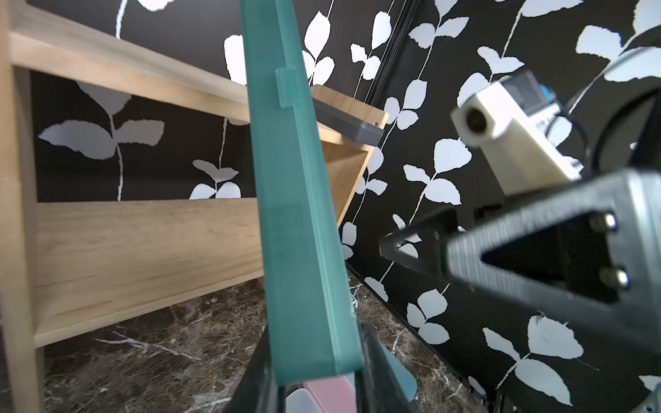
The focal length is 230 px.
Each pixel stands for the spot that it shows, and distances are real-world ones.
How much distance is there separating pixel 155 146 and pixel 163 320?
32.7cm

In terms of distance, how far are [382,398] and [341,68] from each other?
0.781 m

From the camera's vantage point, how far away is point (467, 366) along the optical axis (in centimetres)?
70.2

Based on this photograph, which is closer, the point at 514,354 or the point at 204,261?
the point at 204,261

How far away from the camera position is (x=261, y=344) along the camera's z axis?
0.268 ft

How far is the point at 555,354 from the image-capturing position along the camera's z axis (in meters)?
0.581

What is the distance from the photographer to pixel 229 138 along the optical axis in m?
0.580

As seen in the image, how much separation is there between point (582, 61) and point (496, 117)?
648mm

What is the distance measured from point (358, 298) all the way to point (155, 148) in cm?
64.0

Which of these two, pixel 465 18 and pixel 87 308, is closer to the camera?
pixel 87 308

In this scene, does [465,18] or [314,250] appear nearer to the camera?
[314,250]

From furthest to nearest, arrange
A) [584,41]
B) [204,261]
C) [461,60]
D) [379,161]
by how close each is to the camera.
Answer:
[379,161] > [461,60] > [584,41] > [204,261]

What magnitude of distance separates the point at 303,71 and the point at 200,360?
500mm

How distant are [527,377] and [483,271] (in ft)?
2.535

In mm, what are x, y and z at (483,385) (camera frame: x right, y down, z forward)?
(425, 465, 677)

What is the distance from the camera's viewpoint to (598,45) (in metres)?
0.516

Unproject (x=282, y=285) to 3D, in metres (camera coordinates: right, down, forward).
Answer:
(-0.014, 0.022, 0.070)

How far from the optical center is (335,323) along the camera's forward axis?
6.7 cm

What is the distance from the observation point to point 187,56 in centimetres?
44.2

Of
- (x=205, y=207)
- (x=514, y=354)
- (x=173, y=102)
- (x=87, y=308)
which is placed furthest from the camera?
(x=514, y=354)

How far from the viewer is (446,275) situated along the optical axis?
0.104 meters

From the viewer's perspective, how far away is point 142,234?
0.321m

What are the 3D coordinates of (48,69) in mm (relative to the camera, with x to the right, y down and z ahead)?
(-160, -73, 127)
